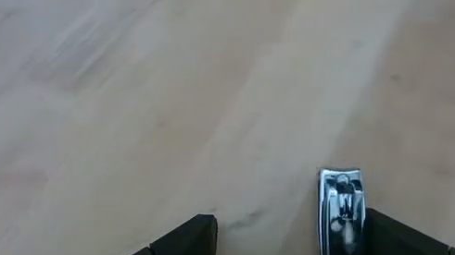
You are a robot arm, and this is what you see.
Is the clipper near 340,240 right of the gripper or left of it?
1: left
2: right
Answer: 2
Distance of the clipper near 340,240 from the lens?
1: 9.9 cm
2: 30.6 cm
3: 17.5 cm
Answer: 1
